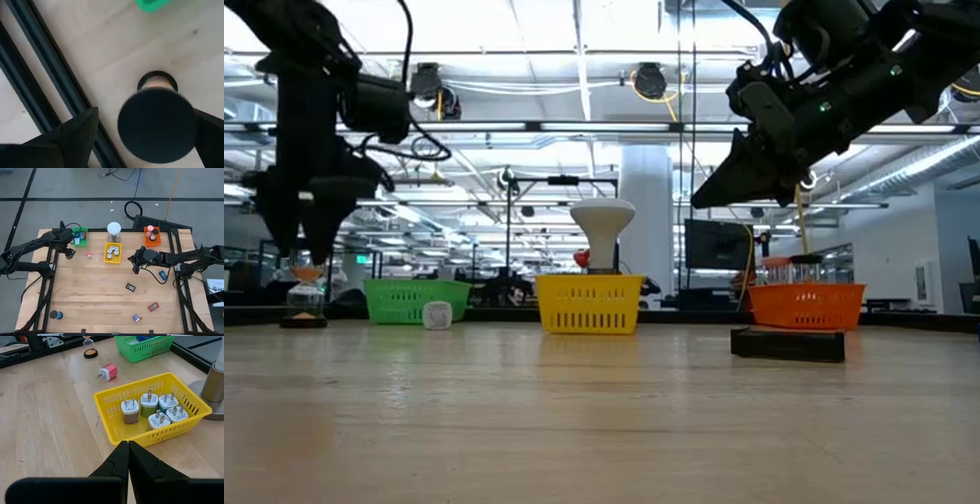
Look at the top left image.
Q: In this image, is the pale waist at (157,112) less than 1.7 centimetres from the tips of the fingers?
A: No
